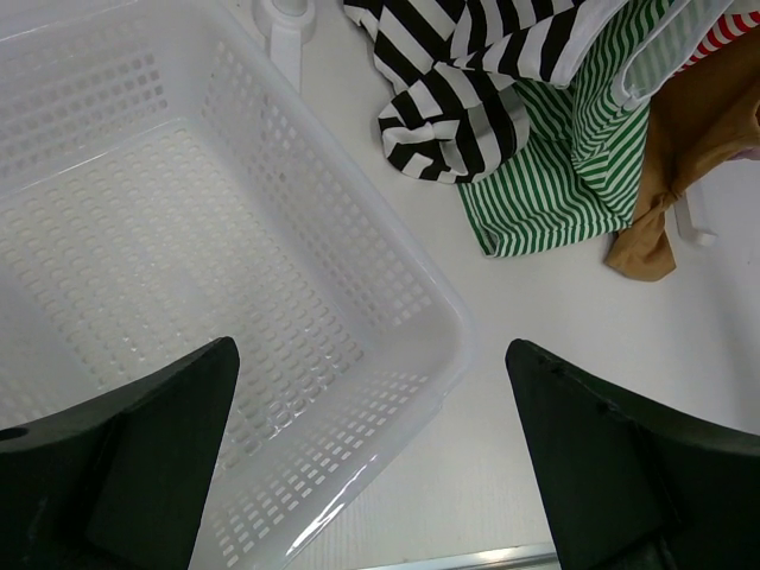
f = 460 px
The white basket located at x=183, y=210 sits 30 cm from the gripper's fingertips.
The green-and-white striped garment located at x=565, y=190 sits 39 cm from the gripper's fingertips.
